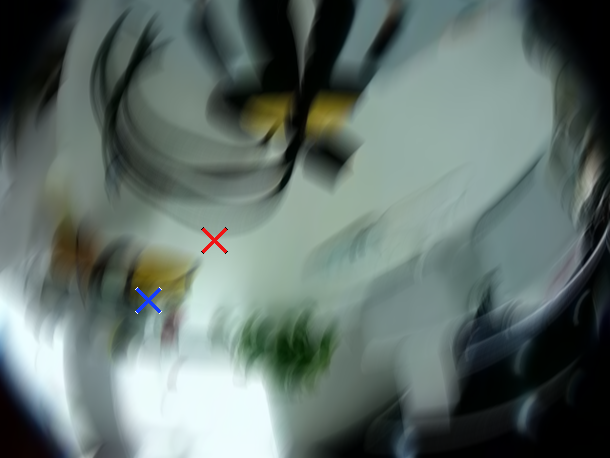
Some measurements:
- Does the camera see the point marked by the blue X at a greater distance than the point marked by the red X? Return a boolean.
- False
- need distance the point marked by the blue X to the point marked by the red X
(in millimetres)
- 137mm or so.
